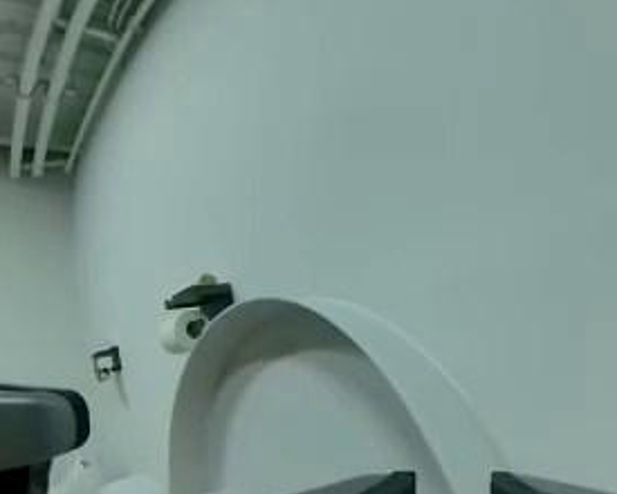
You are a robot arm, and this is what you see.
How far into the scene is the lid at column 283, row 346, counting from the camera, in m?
About 0.240 metres.
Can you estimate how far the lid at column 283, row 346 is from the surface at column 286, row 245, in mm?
About 421 millimetres.
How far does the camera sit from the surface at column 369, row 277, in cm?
About 50.6 centimetres.
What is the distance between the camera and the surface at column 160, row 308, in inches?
About 43.8 inches.
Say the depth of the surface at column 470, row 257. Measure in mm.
About 389 millimetres.
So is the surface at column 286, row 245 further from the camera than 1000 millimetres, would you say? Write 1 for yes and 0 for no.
0
